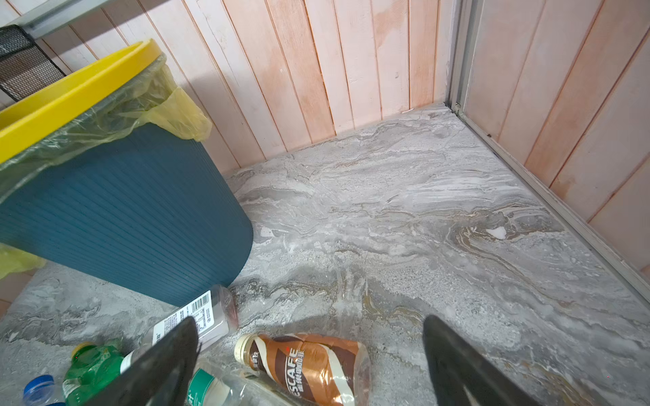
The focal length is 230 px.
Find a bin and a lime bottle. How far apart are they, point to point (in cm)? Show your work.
Bin: pixel (118, 203), depth ≈ 22.7 cm
Lime bottle: pixel (93, 371), depth ≈ 32.8 cm
Offset in the image plane ≈ 26.0 cm
Depth offset = 32.8 - 22.7 = 10.1 cm
Straight-line distance = √(offset in the image plane² + depth offset²) = √(26.0² + 10.1²) = 27.9 cm
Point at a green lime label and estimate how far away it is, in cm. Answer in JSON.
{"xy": [199, 384], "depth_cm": 25.9}
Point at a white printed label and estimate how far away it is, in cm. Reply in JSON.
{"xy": [197, 309], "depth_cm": 32.8}
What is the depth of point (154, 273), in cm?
29.6
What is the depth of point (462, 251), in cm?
30.2
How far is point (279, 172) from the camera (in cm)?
53.9
